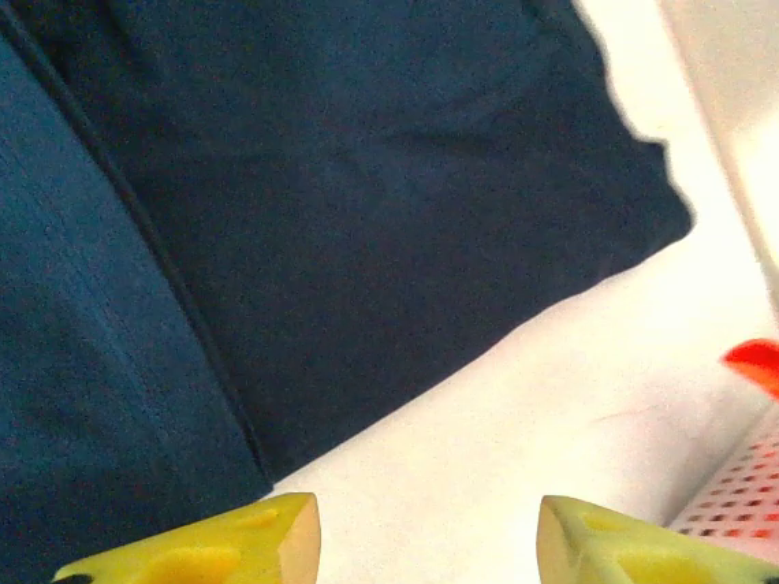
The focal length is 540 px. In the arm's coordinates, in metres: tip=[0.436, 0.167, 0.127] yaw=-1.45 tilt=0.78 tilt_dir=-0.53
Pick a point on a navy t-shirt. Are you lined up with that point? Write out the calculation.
Navy t-shirt: at (332, 205)
Where the gripper would land, going straight down: (273, 458)
Offset right in the picture ≈ 0.017 m
Offset up in the picture ≈ 0.093 m
Picture right, in the arm's axes = (cos(yaw), sin(yaw)) = (cos(-1.45), sin(-1.45)) = (0.121, -0.993)
Picture up, in the arm's axes = (-sin(yaw), cos(yaw)) = (0.993, 0.121)
Move = offset right × picture right + offset up × picture up = 0.017 × (0.121, -0.993) + 0.093 × (0.993, 0.121) = (0.094, -0.006) m
Goal = tip + move = (0.436, 0.167) + (0.094, -0.006) = (0.530, 0.161) m
Length of the move = √(0.094² + (-0.006)²) = 0.094 m
Lined up (within 0.02 m)? 0.094 ≥ 0.02, so no
